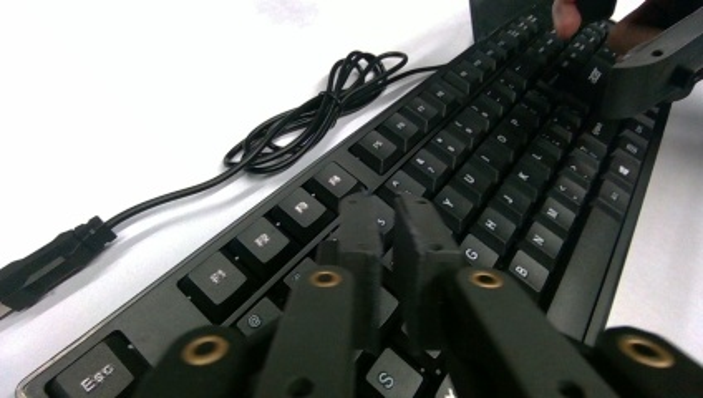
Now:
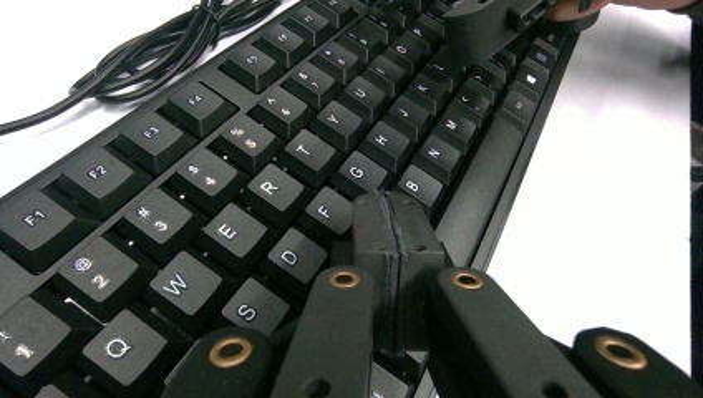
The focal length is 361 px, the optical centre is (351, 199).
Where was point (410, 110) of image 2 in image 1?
[514, 197]
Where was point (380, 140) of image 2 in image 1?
[490, 224]
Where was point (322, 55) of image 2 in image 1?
[434, 142]
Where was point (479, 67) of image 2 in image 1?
[574, 157]
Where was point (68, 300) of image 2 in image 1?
hidden
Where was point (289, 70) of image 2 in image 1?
[405, 154]
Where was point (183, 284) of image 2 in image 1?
hidden
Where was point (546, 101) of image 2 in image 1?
[638, 194]
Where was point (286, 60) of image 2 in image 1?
[403, 145]
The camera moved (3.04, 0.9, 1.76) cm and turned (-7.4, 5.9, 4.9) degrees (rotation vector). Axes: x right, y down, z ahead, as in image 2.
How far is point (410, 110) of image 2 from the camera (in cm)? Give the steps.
In image 1: (514, 197)
Lens distortion: small
Without the rotation = (514, 197) rotated by (7.4, -5.9, -4.9) degrees = (470, 139)
Disparity in x = 470 − 410 = 60 px
Pixels from centre = 470 − 351 = 119 px
Depth = (focal length × move right − pixels from centre × move ahead) ÷ disparity = (361 × 3.04 − 119 × 1.76) ÷ 60 = (1097.44 − 209.44) ÷ 60 = 888 ÷ 60 = 14.8 cm
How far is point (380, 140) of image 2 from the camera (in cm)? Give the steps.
In image 1: (490, 224)
Lens distortion: small
Without the rotation = (490, 224) rotated by (7.4, -5.9, -4.9) degrees = (449, 167)
Disparity in x = 449 − 380 = 69 px
Pixels from centre = 449 − 351 = 98 px
Depth = (focal length × move right − pixels from centre × move ahead) ÷ disparity = (361 × 3.04 − 98 × 1.76) ÷ 69 = (1097.44 − 172.48) ÷ 69 = 924.96 ÷ 69 = 13.4 cm
